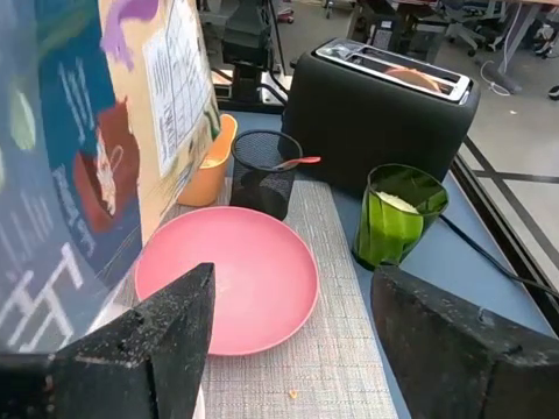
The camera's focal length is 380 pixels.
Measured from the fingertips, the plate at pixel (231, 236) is thirty-seven centimetres away.
